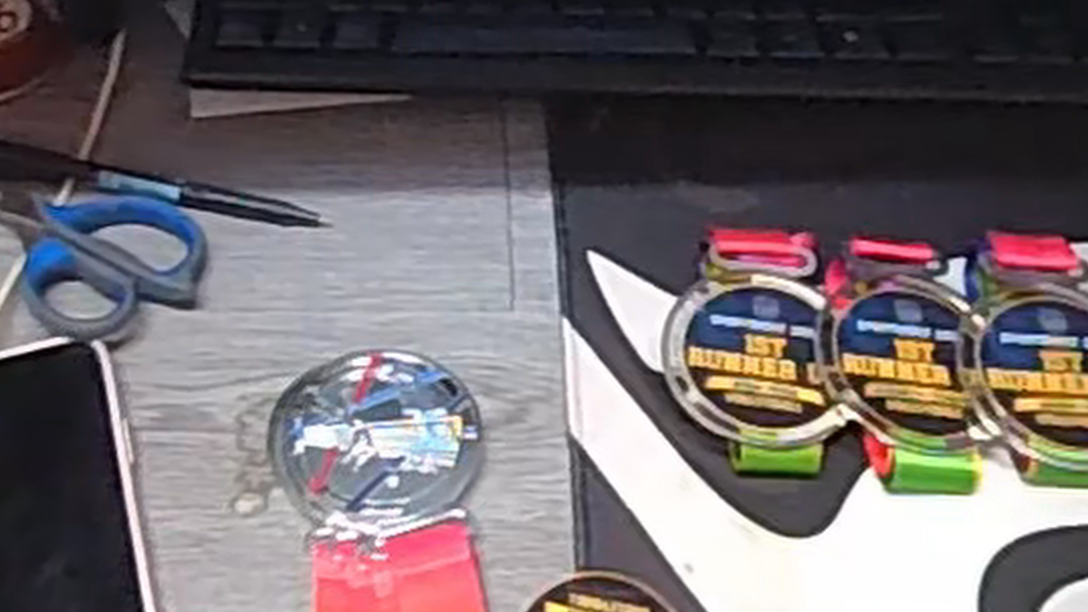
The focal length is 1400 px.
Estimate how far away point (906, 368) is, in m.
0.448
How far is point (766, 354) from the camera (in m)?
0.458
